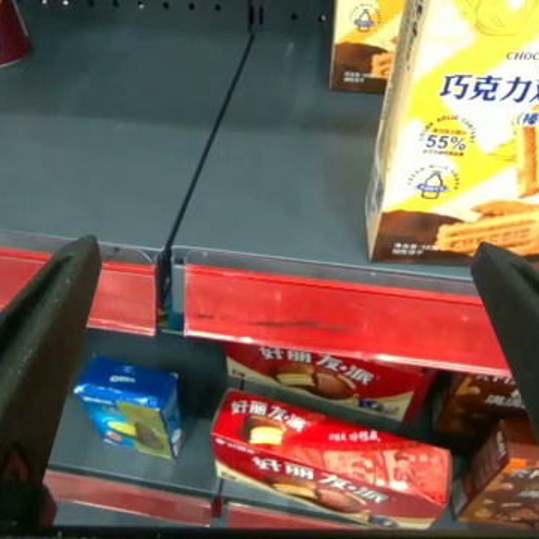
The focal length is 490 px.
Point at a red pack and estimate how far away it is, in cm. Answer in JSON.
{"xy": [366, 473], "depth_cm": 49.0}
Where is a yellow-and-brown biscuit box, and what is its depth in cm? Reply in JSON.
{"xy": [358, 74], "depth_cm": 36.0}
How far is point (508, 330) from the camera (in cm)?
10.5
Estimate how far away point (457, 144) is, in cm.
20.1
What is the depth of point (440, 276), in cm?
25.0
